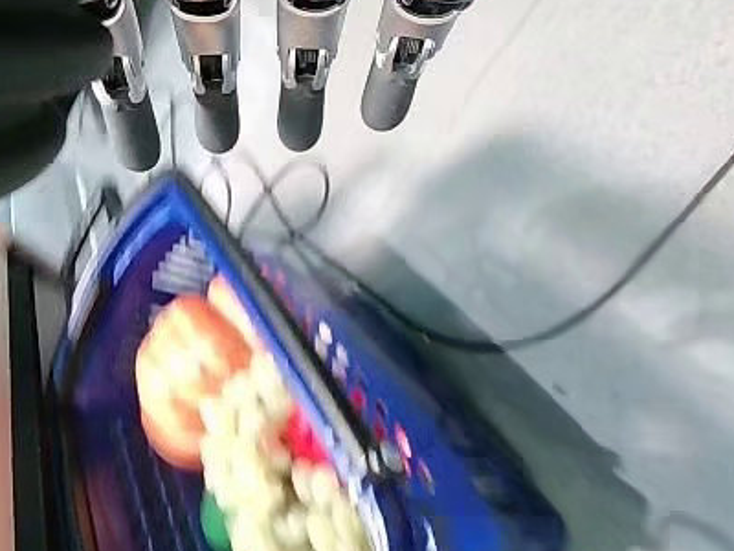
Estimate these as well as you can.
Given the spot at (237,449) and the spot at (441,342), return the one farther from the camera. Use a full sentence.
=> Comparing the spot at (441,342) and the spot at (237,449), the more distant object is the spot at (441,342).
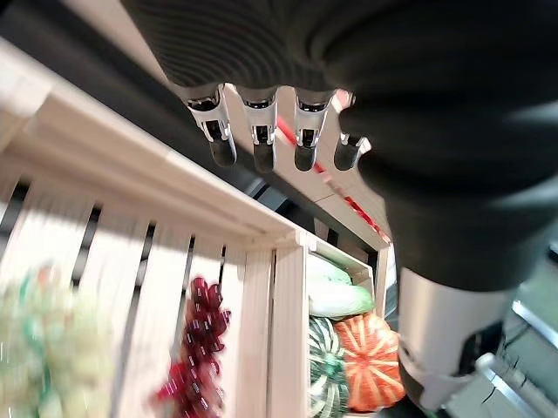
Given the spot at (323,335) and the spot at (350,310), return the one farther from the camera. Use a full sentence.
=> Comparing the spot at (350,310) and the spot at (323,335), the more distant object is the spot at (350,310).
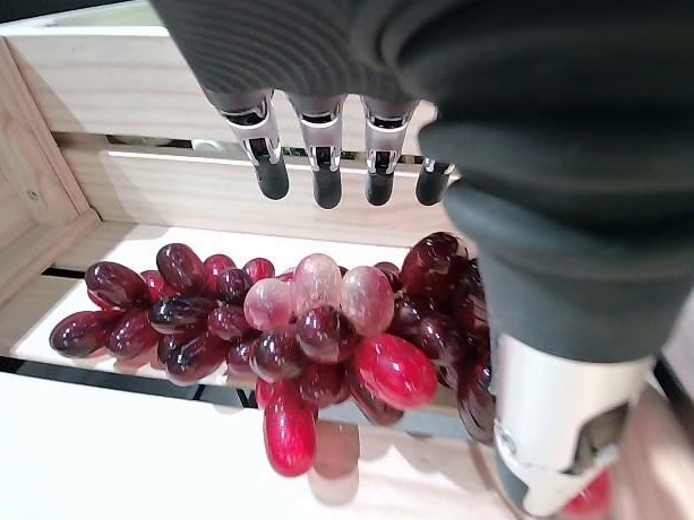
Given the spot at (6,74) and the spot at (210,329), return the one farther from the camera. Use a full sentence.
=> Comparing the spot at (210,329) and the spot at (6,74), the more distant object is the spot at (6,74).
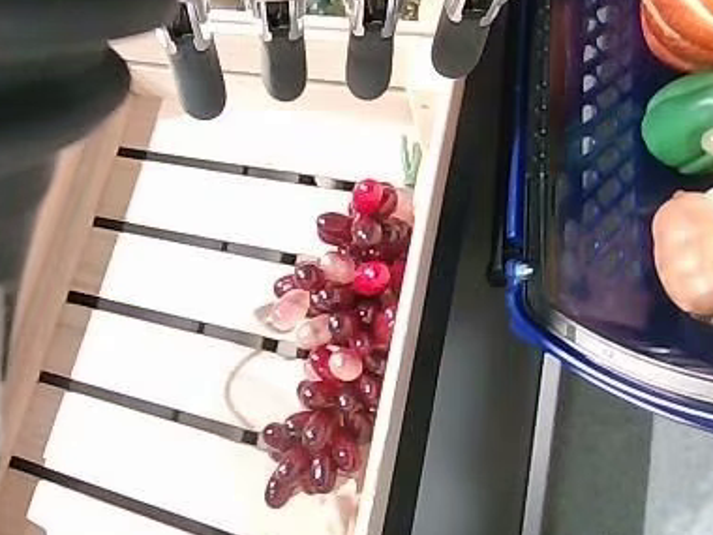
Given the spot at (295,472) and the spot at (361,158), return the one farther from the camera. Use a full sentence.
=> Comparing the spot at (361,158) and the spot at (295,472), the more distant object is the spot at (361,158).
